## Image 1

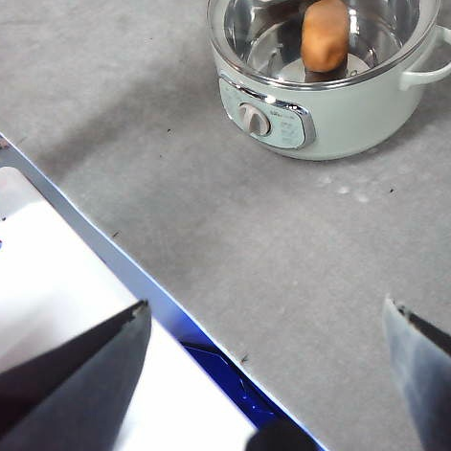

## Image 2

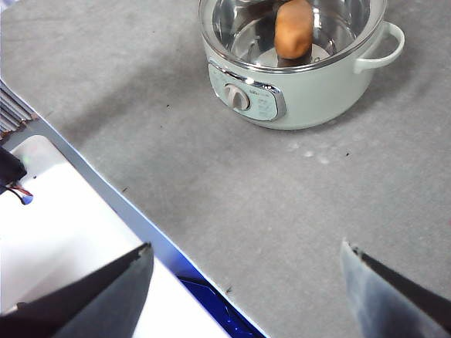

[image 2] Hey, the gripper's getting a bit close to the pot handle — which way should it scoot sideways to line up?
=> right
